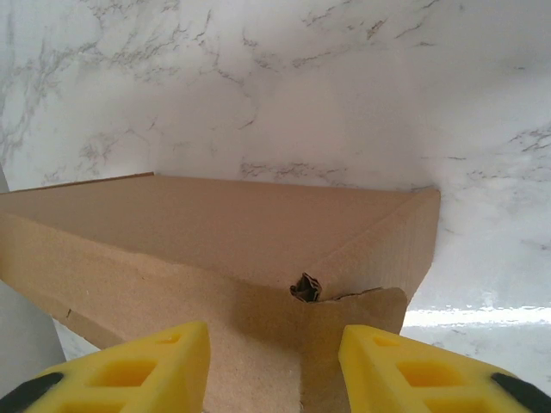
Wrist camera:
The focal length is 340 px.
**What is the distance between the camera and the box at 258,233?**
0.138 m.

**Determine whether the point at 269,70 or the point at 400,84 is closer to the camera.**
The point at 400,84.

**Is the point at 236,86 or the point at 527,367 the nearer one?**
The point at 527,367.

